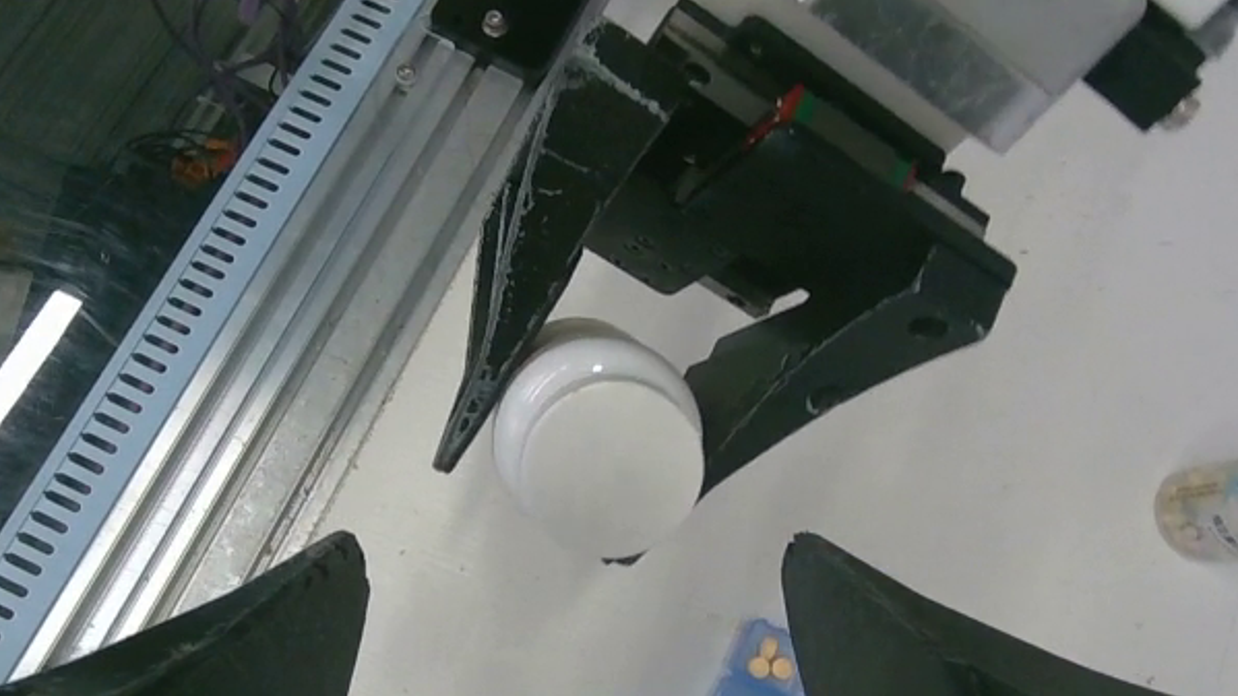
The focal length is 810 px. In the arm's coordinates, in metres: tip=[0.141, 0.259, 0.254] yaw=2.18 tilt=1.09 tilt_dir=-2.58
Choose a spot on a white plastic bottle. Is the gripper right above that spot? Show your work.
White plastic bottle: at (1197, 502)
Going straight down, the gripper lands at: (528, 595)
Error right in the picture: about 0.331 m
Error up in the picture: about 0.048 m
Picture right, in the arm's axes = (cos(yaw), sin(yaw)) = (cos(2.18), sin(2.18)) = (-0.572, 0.820)
Picture up, in the arm's axes = (-sin(yaw), cos(yaw)) = (-0.820, -0.572)
Move = error right * picture right + error up * picture up = 0.331 * (-0.572, 0.820) + 0.048 * (-0.820, -0.572) = (-0.229, 0.244) m
New position = tip + move = (0.141, 0.259) + (-0.229, 0.244) = (-0.088, 0.503) m
Distance to move = sqrt((-0.229)^2 + 0.244^2) = 0.335 m
Lined up (within 0.02 m)? 0.335 >= 0.02, so no
